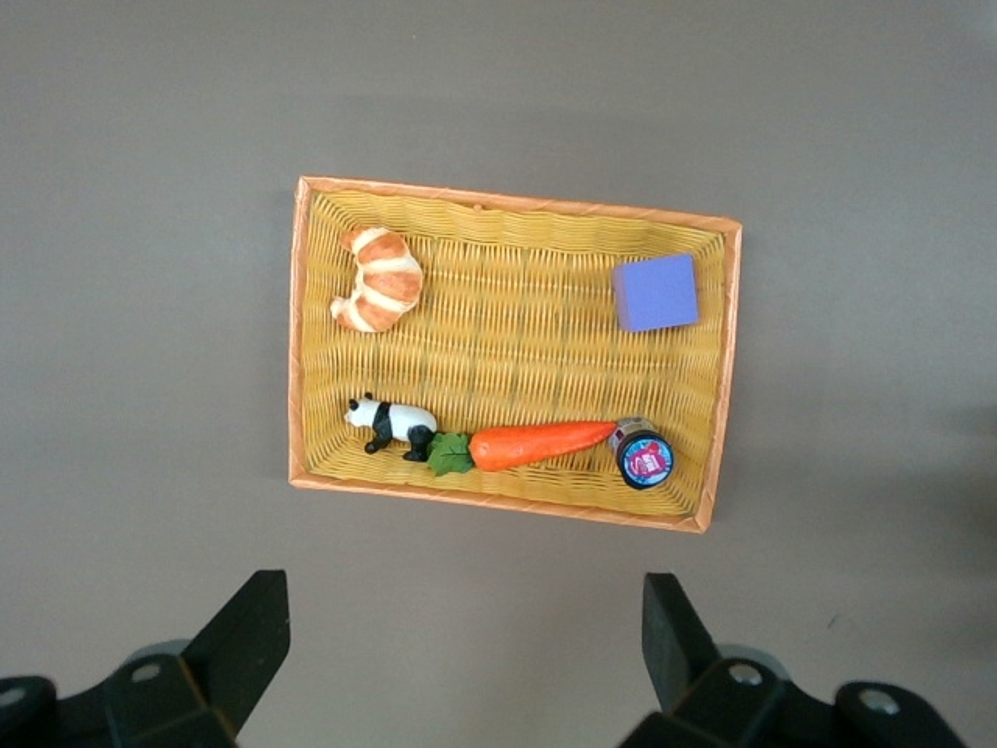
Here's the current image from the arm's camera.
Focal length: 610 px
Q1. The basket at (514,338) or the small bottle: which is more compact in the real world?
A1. The small bottle.

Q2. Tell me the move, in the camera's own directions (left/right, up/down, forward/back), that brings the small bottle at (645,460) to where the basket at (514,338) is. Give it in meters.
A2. 0.110 m left; 0.110 m up; 0.086 m forward.

